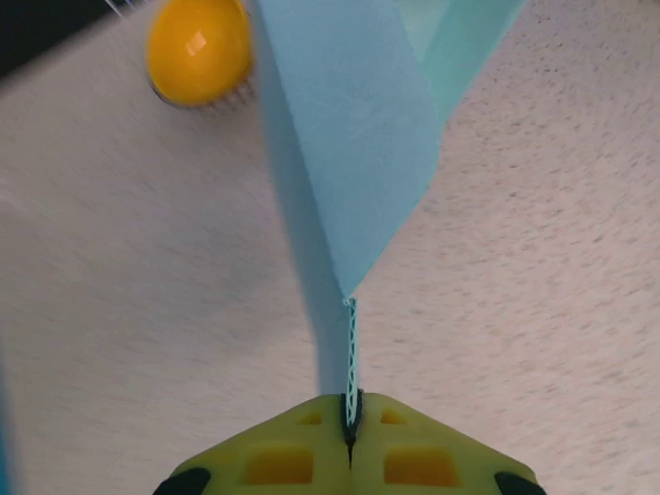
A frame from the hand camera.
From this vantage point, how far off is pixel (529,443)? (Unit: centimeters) Maybe 32.3 centimeters.
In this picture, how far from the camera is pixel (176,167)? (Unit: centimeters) Around 47.9 centimeters.
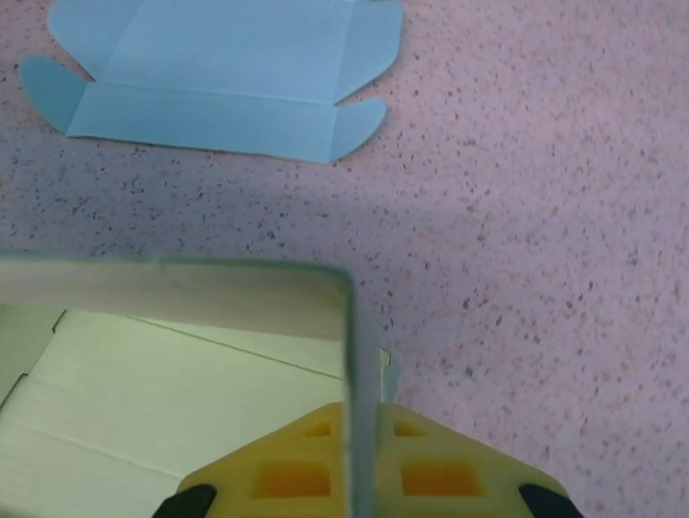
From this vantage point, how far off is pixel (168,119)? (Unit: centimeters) Maybe 27.1 centimeters.
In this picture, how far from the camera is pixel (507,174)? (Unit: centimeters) Around 25.4 centimeters.
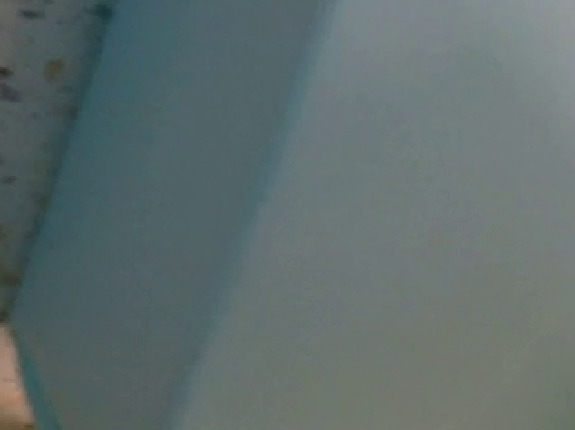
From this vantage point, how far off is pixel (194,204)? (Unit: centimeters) Maybe 5.9 centimeters.
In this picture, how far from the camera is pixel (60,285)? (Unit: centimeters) Around 7.6 centimeters.
